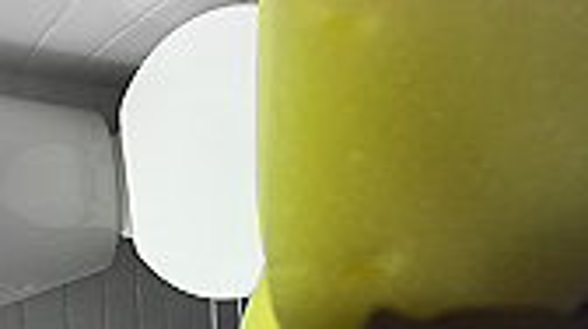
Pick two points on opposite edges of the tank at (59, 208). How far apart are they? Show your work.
Physical span ≈ 34.0 cm
Edges: (59, 106), (59, 285)
Apparent span = 285 − 106 = 179 px
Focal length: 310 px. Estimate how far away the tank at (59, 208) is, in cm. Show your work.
Depth = focal length × physical span ÷ apparent span = 310 × 34.0 ÷ 179 = 58.9 cm
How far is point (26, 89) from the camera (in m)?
0.677
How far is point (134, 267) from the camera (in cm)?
78.4
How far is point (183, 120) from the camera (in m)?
0.308
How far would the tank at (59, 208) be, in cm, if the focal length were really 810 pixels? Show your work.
Depth = focal length × physical span ÷ apparent span = 810 × 34.0 ÷ 179 = 153.9 cm
